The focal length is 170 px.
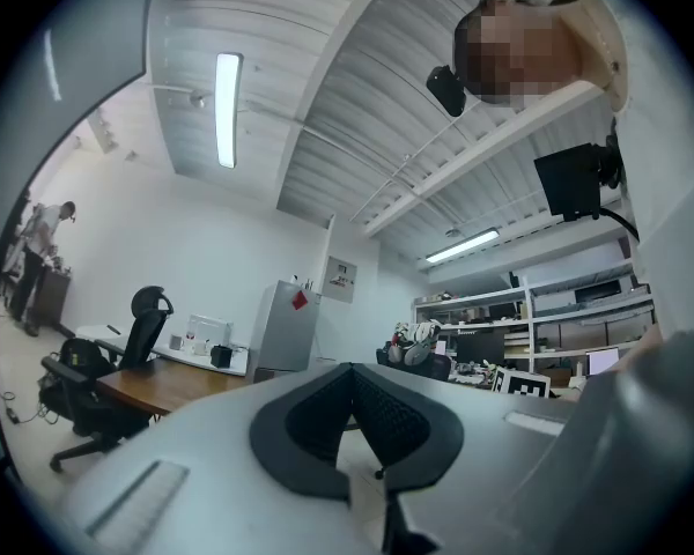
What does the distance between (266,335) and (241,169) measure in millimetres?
2165

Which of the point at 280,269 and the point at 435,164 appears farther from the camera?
the point at 280,269

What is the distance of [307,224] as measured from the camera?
2.680 meters

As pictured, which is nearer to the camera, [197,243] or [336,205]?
[197,243]

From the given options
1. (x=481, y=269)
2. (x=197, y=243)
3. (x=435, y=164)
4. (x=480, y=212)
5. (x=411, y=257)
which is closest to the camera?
(x=435, y=164)

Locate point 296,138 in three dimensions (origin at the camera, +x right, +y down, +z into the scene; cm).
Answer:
(-49.2, -134.9, 140.1)

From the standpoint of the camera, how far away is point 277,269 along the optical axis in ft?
7.485

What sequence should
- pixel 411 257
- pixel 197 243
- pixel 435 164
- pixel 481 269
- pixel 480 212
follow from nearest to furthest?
pixel 435 164 → pixel 197 243 → pixel 480 212 → pixel 481 269 → pixel 411 257

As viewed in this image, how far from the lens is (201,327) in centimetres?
107.0

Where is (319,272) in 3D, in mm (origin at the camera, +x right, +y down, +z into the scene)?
(-388, -75, 2470)

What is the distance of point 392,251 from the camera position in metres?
3.457

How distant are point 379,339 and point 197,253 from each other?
2.886m

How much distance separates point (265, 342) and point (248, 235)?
149.2cm

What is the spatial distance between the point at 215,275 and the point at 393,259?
9.852ft

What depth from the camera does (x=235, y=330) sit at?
6.059 feet

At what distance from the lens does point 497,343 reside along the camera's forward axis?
1.586 m

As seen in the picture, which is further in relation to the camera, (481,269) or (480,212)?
(481,269)

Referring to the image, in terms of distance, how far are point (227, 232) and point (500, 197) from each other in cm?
365.7

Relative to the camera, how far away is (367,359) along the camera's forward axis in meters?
2.469

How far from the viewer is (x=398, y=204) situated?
7.439ft

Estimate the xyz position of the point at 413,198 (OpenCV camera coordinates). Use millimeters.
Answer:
(831, -1003, 2006)

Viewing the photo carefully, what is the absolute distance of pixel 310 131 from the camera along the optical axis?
1301 millimetres

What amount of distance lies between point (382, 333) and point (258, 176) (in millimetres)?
3028
